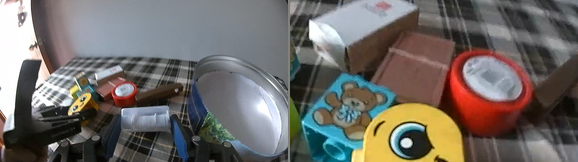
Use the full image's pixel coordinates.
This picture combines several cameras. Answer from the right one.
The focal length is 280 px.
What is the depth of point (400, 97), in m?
0.16
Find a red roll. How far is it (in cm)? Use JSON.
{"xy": [489, 97], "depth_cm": 15.8}
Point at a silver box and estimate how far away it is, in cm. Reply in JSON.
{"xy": [364, 28], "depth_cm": 18.5}
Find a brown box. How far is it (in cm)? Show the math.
Pixel: (416, 67)
Opposite edges: (384, 59), (446, 76)
Apparent size = sqrt((446 - 384)^2 + (76 - 59)^2) = 64 px
Real size: about 4.1 cm
Depth = focal length * real size / apparent size = 280 * 4.1 / 64 = 17.9 cm
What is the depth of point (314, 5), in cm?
24.9
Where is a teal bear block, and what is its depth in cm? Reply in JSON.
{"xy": [345, 118], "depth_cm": 12.6}
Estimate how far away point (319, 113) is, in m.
0.12
